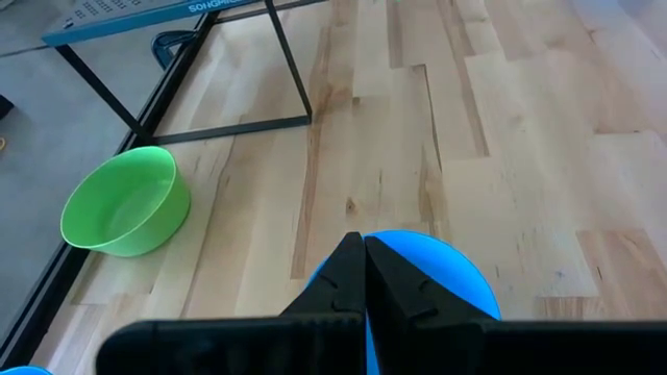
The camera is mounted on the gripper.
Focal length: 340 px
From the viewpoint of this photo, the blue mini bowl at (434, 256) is 216 millimeters away.
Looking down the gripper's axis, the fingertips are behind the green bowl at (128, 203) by 248 millimeters.
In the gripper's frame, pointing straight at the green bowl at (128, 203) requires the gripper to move down.
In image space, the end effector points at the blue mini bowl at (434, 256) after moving down.
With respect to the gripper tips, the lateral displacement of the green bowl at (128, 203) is 242 millimeters left.
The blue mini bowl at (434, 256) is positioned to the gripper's right.
